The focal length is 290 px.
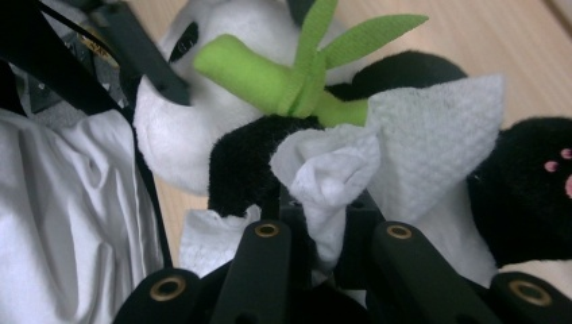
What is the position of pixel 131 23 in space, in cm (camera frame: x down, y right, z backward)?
(-4.6, -5.1, -9.6)

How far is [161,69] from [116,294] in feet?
0.834

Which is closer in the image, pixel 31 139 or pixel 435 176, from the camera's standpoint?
pixel 435 176

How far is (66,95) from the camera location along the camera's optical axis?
1.510ft

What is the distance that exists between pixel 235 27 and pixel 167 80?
0.128 feet

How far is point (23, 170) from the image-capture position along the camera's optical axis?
0.915ft

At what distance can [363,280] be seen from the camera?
0.256ft

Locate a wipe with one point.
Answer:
(377,155)

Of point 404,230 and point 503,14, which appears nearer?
point 404,230

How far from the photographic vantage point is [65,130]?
356 mm

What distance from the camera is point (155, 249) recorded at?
1.028 ft

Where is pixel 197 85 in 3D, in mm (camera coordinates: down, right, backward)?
(-35, -40, -134)

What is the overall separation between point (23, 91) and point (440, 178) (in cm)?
162.6

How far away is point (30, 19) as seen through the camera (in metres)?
0.349

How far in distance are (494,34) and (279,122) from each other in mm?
217

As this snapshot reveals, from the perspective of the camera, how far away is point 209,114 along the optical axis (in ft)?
0.436

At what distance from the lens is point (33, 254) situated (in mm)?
241

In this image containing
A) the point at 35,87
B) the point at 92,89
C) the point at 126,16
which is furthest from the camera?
the point at 35,87
